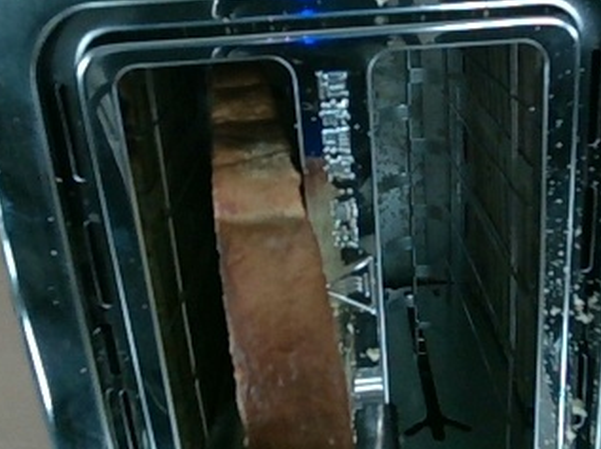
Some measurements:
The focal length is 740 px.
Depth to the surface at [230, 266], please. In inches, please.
5.4 in

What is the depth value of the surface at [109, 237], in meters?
0.163 m

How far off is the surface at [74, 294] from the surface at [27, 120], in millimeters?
40 mm

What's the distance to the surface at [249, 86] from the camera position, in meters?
0.162 m

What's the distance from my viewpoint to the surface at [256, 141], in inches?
6.2 in

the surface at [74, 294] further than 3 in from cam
yes

